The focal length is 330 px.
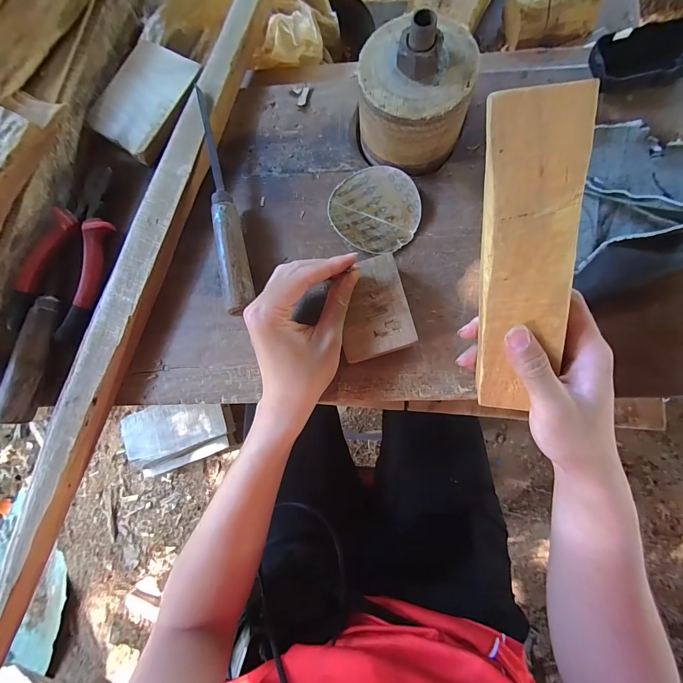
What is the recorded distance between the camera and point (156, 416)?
1.064 metres

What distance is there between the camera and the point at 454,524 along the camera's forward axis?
17.76 inches

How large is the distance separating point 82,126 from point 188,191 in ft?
0.506

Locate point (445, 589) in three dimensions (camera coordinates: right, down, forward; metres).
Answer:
(0.133, 0.316, 0.423)

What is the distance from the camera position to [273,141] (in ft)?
1.183

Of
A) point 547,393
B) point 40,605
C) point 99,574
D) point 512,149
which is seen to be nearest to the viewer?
point 512,149

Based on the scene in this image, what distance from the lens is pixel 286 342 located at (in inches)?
10.01

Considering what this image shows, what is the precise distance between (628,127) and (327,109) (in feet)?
0.977

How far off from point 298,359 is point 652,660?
1.268ft

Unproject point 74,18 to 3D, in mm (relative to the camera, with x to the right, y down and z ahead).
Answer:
(-279, -337, 347)

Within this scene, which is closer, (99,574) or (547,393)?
(547,393)

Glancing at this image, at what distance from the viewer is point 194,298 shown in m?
0.343

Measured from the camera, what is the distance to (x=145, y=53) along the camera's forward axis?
14.65 inches

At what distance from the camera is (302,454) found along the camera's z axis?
515 millimetres

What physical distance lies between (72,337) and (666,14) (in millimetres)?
2032

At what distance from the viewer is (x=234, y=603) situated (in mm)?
320

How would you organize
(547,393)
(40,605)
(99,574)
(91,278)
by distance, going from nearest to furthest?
(547,393) < (91,278) < (99,574) < (40,605)

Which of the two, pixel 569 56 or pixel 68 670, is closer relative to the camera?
pixel 569 56

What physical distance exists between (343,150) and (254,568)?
17.36 inches

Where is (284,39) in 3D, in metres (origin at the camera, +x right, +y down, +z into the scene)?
(-0.063, -0.330, 0.363)

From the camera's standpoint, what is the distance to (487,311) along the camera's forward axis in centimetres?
23.3

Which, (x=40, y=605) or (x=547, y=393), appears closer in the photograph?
(x=547, y=393)

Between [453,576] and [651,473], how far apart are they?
872mm
